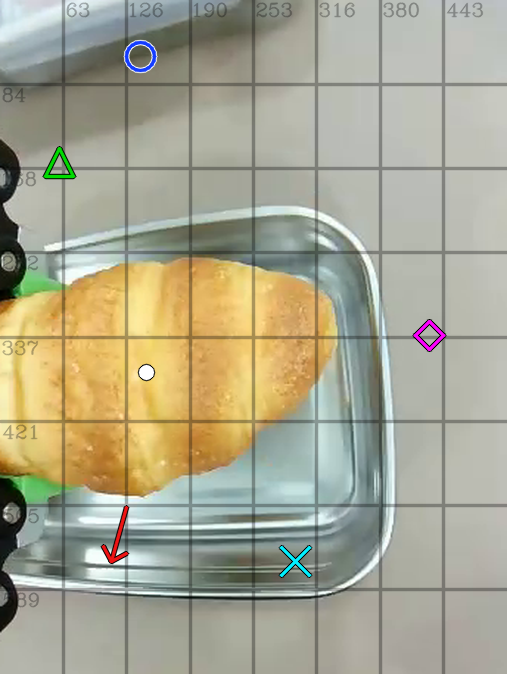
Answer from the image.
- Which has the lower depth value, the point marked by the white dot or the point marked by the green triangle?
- The point marked by the white dot.
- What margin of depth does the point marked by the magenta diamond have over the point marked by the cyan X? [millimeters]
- 32mm.
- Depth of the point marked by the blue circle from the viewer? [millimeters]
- 249mm.
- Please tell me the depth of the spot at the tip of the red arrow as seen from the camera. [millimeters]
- 191mm.
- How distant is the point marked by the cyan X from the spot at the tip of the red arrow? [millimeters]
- 73mm.
